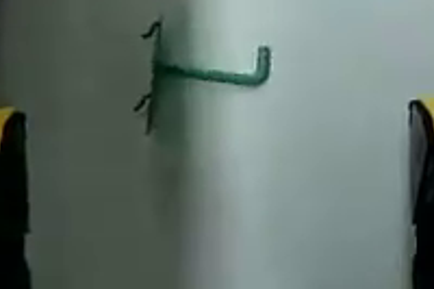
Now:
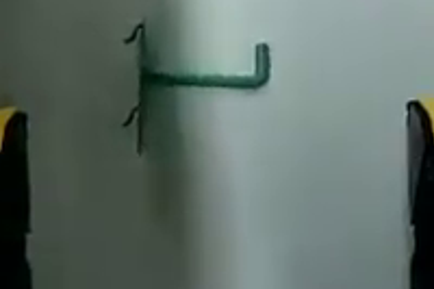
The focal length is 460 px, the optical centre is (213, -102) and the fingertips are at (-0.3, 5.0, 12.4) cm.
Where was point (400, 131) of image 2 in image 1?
[402, 130]
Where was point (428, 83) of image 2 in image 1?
[428, 87]
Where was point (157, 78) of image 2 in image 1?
[169, 71]
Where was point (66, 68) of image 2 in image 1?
[86, 59]
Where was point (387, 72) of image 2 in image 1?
[386, 77]
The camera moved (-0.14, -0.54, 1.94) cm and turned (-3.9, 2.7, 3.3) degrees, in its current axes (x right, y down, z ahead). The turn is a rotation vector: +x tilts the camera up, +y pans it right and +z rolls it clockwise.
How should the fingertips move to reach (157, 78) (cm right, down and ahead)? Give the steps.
Same point in image 1: (169, 71)
Lens distortion: significant, but it mostly cancels in the depth
With the camera's turn undone = (169, 71) rotated by (3.9, -2.7, -3.3) degrees = (157, 40)
Shift in y = 40 - 78 = -38 px
Pixels from centre = 40 - (-102) = 142 px
Depth = (focal length × move down - pixels from centre × move ahead) / shift = (460 × (-0.54) - 142 × 1.94) / (-38) = (-248.4 - 275.48) / (-38) = -523.88 / (-38) = 13.8 cm
Right of the camera ≈ -1.8 cm
Down from the camera ≈ 5.7 cm
Offset = (right, down, depth) - fingertips = (-1.8, 5.7, 13.8) - (-0.3, 5.0, 12.4) = (-1.5, 0.7, 1.4) cm
Is that point where the fingertips would close? maybe
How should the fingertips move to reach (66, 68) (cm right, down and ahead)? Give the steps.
Same point in image 1: (86, 59)
Lens distortion: significant, but it mostly cancels in the depth
With the camera's turn undone = (86, 59) rotated by (3.9, -2.7, -3.3) degrees = (74, 34)
Shift in y = 34 - 68 = -34 px
Pixels from centre = 34 - (-102) = 136 px
Depth = (focal length × move down - pixels from centre × move ahead) / shift = (460 × (-0.54) - 136 × 1.94) / (-34) = (-248.4 - 263.84) / (-34) = -512.24 / (-34) = 15.1 cm
Right of the camera ≈ -5.3 cm
Down from the camera ≈ 6.1 cm
Offset = (right, down, depth) - fingertips = (-5.3, 6.1, 15.1) - (-0.3, 5.0, 12.4) = (-5.0, 1.1, 2.7) cm
Is that point where the fingertips would close? no
